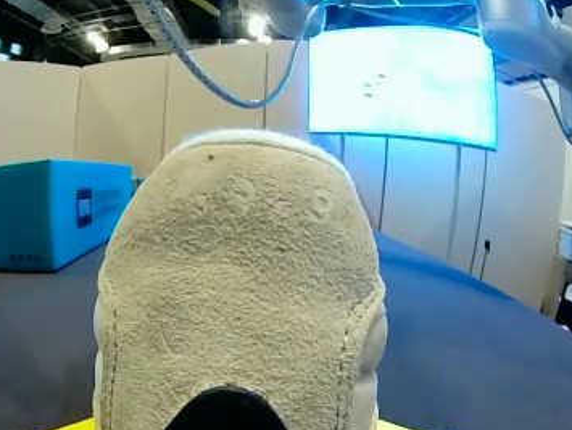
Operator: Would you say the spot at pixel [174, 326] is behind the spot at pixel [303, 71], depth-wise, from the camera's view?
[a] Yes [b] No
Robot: b
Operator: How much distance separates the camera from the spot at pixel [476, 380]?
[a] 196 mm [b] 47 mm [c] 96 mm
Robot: a
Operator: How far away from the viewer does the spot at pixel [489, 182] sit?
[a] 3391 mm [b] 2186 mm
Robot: b
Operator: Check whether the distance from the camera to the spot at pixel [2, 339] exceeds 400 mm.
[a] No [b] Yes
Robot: a
